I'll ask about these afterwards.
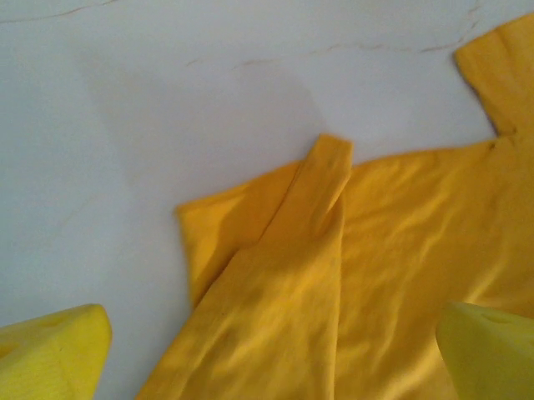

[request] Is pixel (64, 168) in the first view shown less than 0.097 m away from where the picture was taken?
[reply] No.
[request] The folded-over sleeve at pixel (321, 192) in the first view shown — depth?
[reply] 0.207 m.
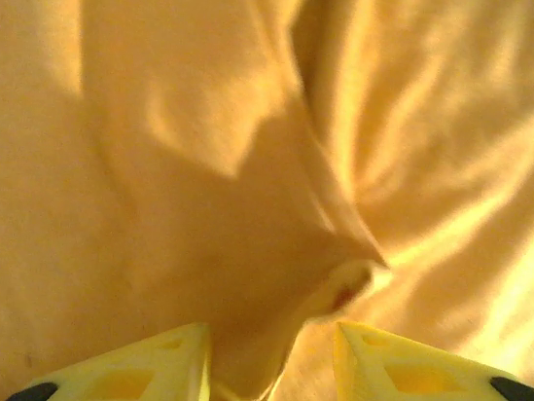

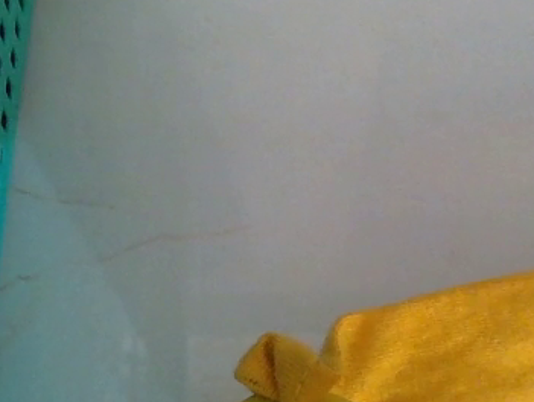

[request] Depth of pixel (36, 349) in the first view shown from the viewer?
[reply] 0.068 m.
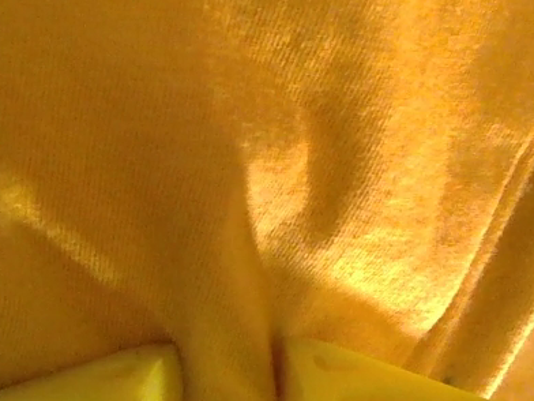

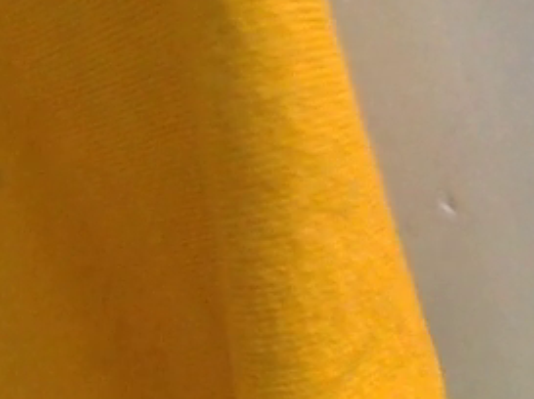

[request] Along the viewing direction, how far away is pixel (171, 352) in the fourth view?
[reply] 0.084 m.
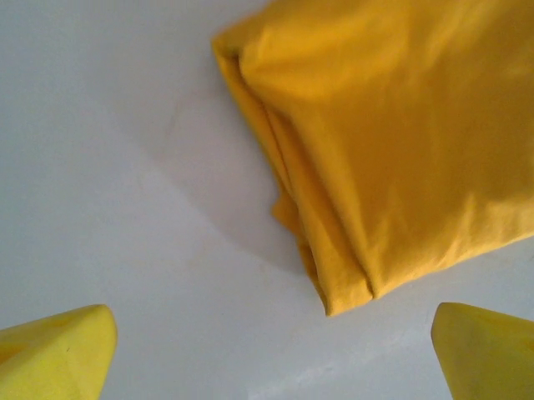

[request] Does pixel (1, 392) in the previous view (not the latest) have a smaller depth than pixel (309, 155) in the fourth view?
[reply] No.
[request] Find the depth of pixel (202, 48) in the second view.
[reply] 0.105 m.
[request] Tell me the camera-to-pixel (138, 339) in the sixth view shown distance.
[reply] 0.225 m.
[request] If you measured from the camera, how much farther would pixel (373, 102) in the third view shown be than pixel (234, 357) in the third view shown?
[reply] 0.025 m.
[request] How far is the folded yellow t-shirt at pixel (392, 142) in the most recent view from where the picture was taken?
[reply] 0.223 m.
